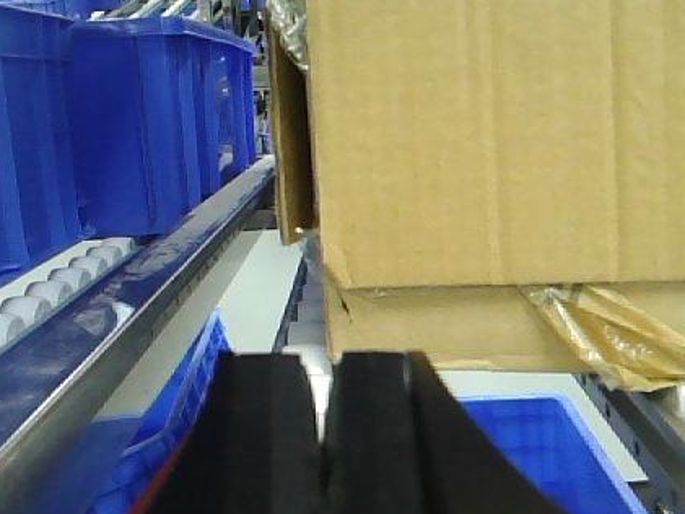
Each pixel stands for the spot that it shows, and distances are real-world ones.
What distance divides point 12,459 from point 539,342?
7.26 inches

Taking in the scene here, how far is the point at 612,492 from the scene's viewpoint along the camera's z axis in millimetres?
1001

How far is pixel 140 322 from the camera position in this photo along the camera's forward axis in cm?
34.3

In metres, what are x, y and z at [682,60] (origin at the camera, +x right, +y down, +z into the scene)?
(0.115, -0.067, 0.273)

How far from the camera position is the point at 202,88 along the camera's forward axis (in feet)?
2.25

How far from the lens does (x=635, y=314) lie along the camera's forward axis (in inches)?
11.61

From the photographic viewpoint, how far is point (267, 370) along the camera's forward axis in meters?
0.11

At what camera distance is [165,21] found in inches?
22.84

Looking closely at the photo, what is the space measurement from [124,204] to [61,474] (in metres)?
0.38

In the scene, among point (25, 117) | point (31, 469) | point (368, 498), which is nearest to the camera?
point (368, 498)

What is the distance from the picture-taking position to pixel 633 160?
0.924 ft

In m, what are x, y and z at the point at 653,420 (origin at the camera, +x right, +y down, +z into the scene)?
(0.110, 0.058, 0.298)

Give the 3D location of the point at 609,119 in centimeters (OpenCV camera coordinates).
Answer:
(9.2, -4.8, 28.0)

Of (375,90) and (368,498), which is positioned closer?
(368,498)

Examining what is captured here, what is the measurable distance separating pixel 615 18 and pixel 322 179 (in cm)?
11.6

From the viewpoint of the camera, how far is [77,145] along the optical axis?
1.948 feet

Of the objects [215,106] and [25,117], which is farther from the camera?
[215,106]

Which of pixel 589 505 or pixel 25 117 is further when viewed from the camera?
pixel 589 505

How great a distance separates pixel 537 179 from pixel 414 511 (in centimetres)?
21.8

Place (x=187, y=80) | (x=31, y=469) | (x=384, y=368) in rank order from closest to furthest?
(x=384, y=368), (x=31, y=469), (x=187, y=80)

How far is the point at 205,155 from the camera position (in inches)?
27.67

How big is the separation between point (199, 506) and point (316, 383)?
10.77 inches

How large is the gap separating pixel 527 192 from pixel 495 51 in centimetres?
5.1
